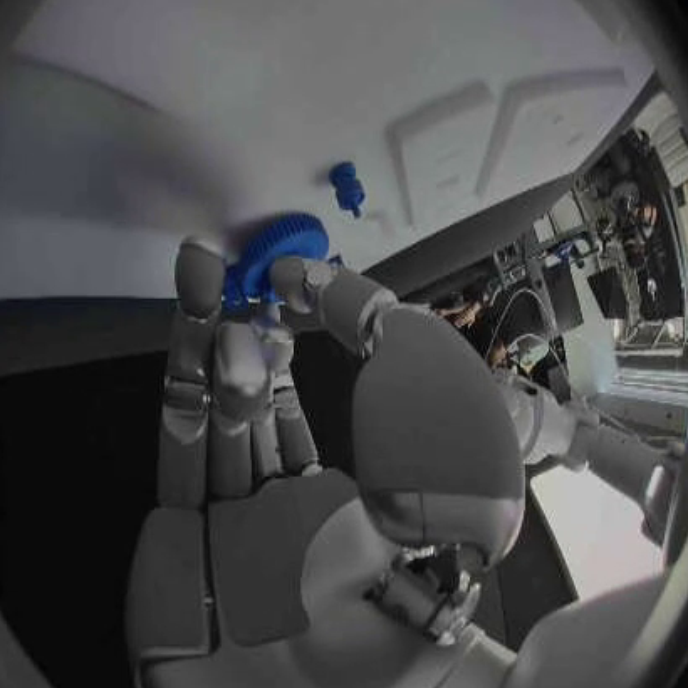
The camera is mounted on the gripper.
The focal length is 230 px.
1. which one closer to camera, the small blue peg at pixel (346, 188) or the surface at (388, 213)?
the small blue peg at pixel (346, 188)
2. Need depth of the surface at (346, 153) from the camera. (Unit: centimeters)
8.9 cm
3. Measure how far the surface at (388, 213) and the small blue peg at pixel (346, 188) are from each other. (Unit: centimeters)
7.3 cm
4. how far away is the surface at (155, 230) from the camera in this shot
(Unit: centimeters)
7.4 cm
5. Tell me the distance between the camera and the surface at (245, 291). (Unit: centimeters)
12.9 cm
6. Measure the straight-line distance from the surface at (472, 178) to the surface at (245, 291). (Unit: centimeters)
16.8 cm
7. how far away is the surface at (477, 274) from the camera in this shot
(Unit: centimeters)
124.1 cm
